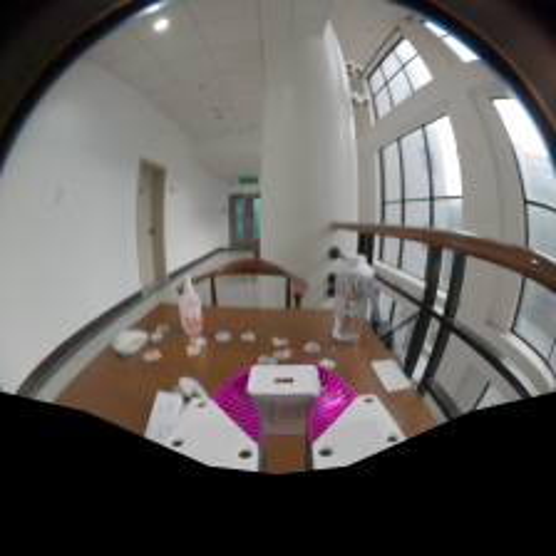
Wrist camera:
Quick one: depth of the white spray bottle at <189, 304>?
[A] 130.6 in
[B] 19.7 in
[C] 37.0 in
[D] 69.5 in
[B]
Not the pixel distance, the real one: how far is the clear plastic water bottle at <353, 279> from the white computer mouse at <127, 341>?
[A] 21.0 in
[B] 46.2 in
[A]
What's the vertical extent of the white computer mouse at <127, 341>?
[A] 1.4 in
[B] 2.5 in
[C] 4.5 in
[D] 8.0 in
[A]
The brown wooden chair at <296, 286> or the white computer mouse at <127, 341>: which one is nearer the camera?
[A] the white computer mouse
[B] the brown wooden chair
[A]
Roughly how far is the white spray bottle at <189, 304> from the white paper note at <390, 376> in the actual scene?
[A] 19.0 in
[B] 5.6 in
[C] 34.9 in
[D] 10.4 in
[A]
